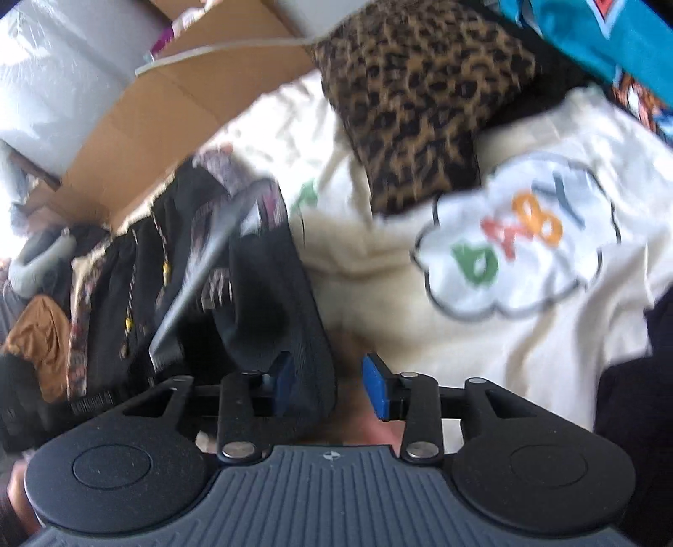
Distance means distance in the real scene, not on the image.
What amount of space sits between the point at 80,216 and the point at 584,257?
1.128 meters

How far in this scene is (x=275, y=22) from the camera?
13.79 inches

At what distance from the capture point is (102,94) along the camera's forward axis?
17.95 inches

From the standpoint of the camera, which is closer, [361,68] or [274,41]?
[361,68]

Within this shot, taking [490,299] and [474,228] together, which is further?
[474,228]

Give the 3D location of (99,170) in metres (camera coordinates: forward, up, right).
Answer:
(0.605, 0.298, -0.602)

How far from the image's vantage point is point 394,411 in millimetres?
90

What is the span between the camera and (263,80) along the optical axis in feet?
1.496

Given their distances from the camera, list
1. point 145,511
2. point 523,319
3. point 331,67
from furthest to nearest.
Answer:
1. point 331,67
2. point 523,319
3. point 145,511

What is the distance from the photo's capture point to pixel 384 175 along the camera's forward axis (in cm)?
25.4

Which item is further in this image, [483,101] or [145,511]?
[483,101]

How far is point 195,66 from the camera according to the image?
0.406 metres

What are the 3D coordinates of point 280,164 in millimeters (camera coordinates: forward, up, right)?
(360, 147, -64)

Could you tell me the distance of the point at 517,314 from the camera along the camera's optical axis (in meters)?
0.177

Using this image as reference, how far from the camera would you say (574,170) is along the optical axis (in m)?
0.181

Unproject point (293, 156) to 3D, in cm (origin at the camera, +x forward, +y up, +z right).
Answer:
(35.3, 15.4, -4.6)

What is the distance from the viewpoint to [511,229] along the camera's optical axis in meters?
0.199

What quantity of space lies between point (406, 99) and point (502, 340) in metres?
0.209

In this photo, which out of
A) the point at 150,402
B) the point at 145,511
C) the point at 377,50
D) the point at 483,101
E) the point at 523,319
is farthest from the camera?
the point at 377,50

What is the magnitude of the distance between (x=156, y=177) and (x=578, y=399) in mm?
847

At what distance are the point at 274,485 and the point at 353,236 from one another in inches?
8.95

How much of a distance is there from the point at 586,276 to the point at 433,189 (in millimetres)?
129

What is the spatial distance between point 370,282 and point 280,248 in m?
0.083
